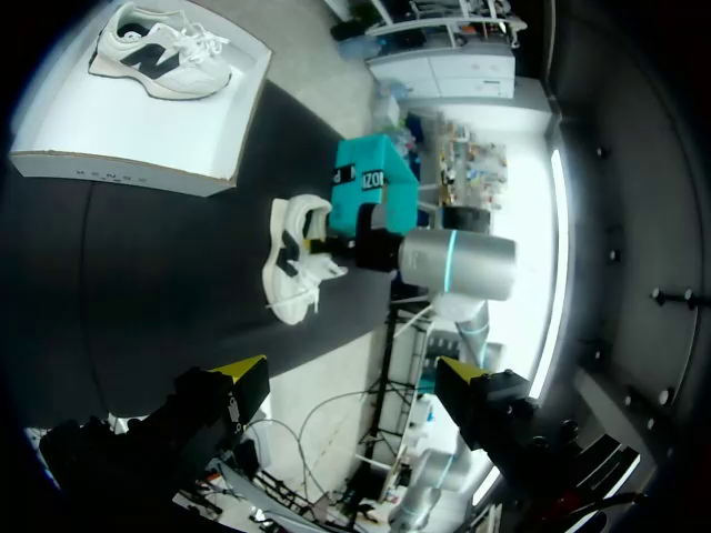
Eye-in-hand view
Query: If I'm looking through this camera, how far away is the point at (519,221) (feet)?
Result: 8.7
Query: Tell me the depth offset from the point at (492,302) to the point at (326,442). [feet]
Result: -1.8
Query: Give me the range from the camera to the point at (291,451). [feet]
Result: 5.6
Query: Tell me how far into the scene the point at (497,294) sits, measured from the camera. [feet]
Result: 1.0
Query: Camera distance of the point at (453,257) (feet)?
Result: 1.0
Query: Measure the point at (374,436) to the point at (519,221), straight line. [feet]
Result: 14.3
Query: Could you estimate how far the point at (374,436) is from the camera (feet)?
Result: 11.7
